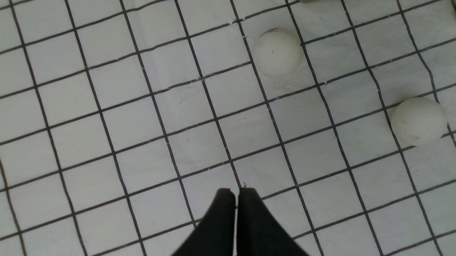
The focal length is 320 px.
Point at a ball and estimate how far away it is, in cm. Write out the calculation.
Location: (418, 118)
Edges: (413, 98), (424, 144)
Apparent size = sqrt((424 - 413)^2 + (144 - 98)^2) = 47 px
Physical size: about 3.8 cm
Distance from the camera = focal length * physical size / apparent size = 320 * 3.8 / 47 = 25.9 cm
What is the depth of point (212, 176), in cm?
27.9
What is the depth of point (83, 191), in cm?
27.7
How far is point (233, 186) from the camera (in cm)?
27.8
